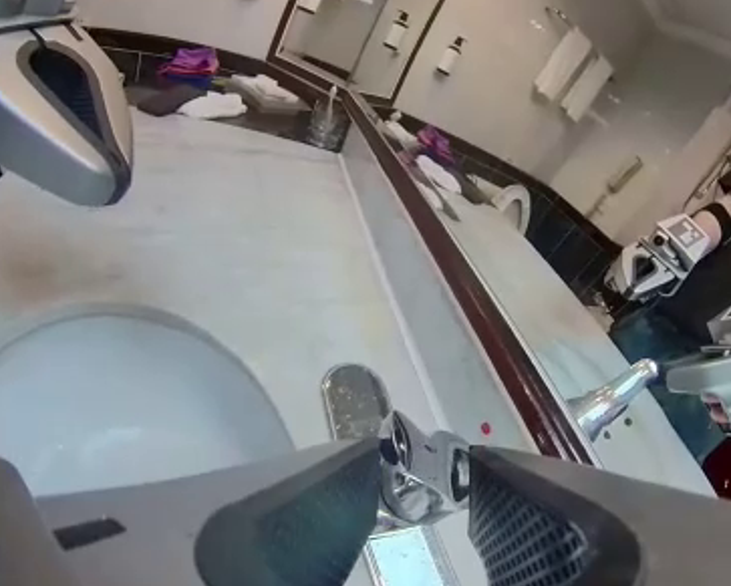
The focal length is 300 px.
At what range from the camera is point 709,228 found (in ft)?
1.207

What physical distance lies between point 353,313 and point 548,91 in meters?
1.517

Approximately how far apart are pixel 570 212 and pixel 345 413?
176.7cm

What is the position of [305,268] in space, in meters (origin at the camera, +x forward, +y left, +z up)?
(0.411, 0.081, 0.032)

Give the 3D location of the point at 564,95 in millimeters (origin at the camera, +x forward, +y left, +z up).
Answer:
(1153, -956, 1012)

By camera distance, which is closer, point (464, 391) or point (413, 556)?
point (413, 556)

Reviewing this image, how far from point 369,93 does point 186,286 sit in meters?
1.204

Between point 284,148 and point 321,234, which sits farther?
point 284,148

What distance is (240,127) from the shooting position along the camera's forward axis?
0.685 m

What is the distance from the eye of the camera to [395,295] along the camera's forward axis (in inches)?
16.54

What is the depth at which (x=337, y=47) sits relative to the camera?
41.68 inches

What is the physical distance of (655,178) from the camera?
102.3 cm

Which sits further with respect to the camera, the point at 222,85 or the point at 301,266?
the point at 222,85

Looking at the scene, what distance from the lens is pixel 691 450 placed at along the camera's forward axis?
38.2 centimetres

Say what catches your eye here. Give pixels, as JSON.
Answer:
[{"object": "faucet lever", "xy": [419, 582]}]

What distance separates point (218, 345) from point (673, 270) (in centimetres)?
64.0

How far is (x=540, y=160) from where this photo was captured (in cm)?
145.9

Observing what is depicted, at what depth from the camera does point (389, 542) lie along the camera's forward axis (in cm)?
20.2
